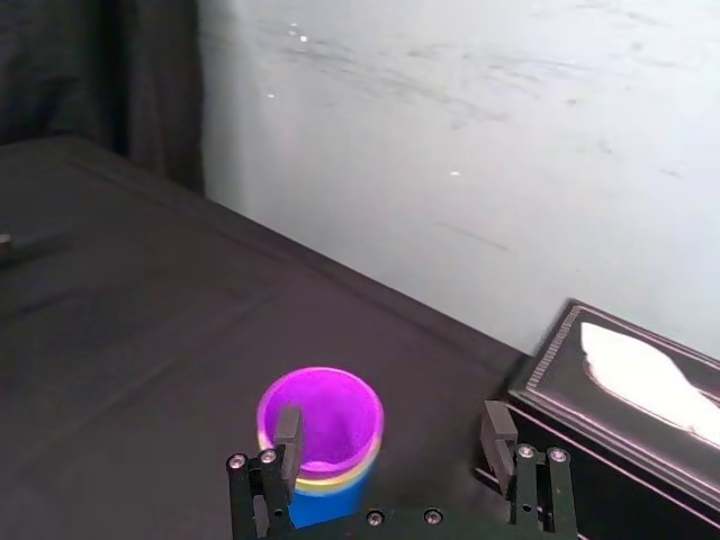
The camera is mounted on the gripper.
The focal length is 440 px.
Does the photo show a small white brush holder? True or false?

False

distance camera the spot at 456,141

0.649 m

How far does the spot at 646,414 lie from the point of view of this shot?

0.262 m

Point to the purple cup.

320,419

